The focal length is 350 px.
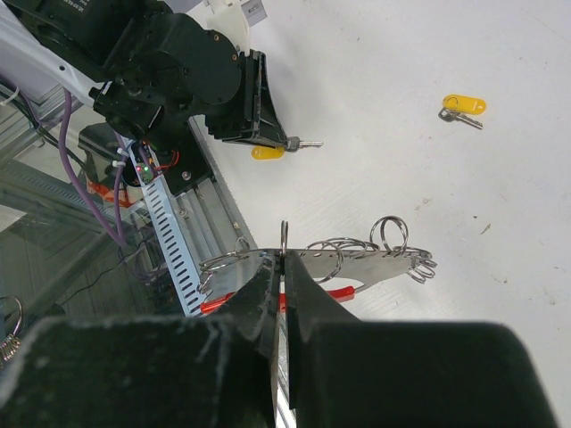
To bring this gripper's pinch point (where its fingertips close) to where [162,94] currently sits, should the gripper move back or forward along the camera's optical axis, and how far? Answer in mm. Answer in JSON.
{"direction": "forward", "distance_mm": 152}

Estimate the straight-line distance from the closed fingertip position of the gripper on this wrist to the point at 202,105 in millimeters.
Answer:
197

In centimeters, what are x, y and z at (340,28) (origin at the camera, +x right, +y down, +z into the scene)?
(8.0, -28.3, 51.7)

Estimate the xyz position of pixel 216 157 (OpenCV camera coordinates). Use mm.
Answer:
(-104, -87, 514)

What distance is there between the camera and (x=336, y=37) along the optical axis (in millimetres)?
513

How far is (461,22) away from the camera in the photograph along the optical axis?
1.498 feet

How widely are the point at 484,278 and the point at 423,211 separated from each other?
0.09 metres

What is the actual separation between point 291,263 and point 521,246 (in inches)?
13.05

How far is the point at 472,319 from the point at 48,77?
84.2 cm

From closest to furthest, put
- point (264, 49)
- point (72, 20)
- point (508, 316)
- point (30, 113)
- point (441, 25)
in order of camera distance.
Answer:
1. point (72, 20)
2. point (508, 316)
3. point (441, 25)
4. point (264, 49)
5. point (30, 113)

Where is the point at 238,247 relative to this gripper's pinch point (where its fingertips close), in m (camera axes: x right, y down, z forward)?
(-0.062, 0.023, 0.307)

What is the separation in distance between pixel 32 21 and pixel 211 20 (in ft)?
0.62

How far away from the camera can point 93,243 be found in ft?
3.26

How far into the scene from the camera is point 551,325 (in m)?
0.32

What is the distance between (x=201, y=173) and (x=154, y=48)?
26.0 cm

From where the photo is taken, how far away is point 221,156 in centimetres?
51.0

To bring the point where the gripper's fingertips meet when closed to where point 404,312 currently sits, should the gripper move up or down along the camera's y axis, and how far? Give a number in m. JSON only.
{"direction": "down", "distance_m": 0.084}

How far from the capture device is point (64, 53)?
0.28 m

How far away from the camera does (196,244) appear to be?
1.570 feet

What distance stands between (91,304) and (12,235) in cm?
24.3

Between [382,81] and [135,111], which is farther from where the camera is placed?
[382,81]

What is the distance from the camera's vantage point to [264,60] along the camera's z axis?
39.6 cm

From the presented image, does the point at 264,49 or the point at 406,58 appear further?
the point at 264,49

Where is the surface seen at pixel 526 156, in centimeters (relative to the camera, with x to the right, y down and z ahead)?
(26.4, -6.6, 37.8)

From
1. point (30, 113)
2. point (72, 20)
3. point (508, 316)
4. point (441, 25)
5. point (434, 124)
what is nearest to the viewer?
point (72, 20)

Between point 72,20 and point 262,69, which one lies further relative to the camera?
point 262,69

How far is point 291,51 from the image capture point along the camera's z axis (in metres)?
0.53
